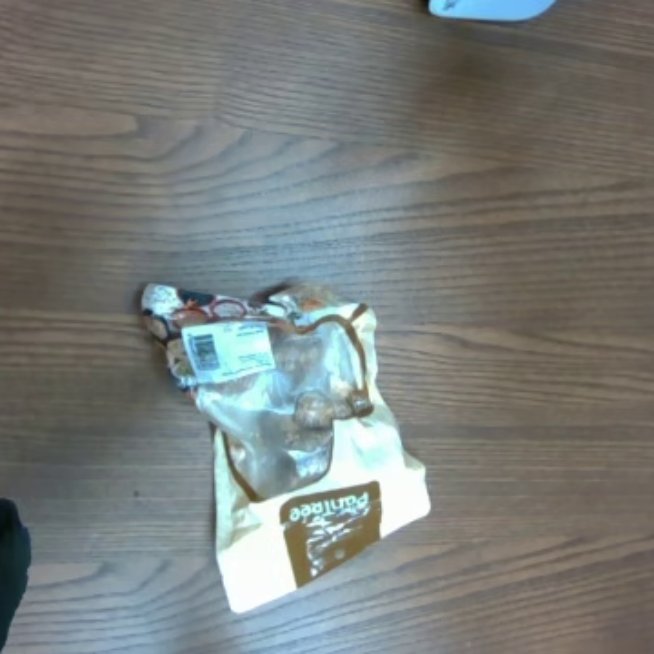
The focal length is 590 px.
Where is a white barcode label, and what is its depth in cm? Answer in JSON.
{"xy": [226, 346], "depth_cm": 34.6}
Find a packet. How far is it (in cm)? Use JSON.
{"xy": [318, 478], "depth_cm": 36.9}
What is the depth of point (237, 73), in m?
0.375
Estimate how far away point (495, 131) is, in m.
0.422
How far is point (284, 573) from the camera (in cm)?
39.0
